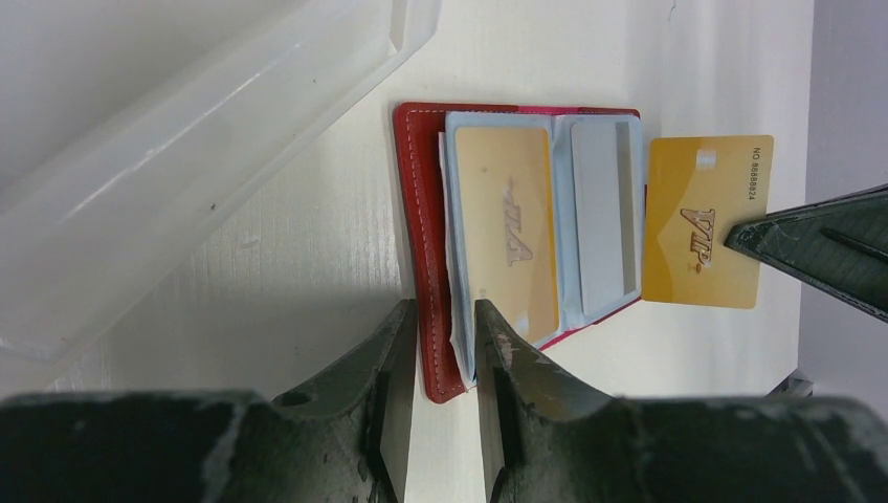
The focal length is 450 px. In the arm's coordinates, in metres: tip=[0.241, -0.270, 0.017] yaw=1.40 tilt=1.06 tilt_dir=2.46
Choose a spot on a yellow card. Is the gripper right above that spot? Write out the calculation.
Yellow card: pixel (710, 172)
Where the gripper would land: (436, 308)
Offset right in the picture ≈ 0.146 m
Offset up in the picture ≈ 0.057 m
Picture right, in the arm's axes = (cos(yaw), sin(yaw)) = (cos(1.40), sin(1.40)) = (0.170, 0.985)
Picture up, in the arm's axes = (-sin(yaw), cos(yaw)) = (-0.985, 0.170)
Move = offset right × picture right + offset up × picture up = 0.146 × (0.170, 0.985) + 0.057 × (-0.985, 0.170) = (-0.031, 0.153) m
Target = tip + move = (0.241, -0.270) + (-0.031, 0.153) = (0.210, -0.117) m
Length of the move = √((-0.031)² + 0.153²) = 0.156 m
Lined up (within 0.02 m)? 0.156 ≥ 0.02, so no
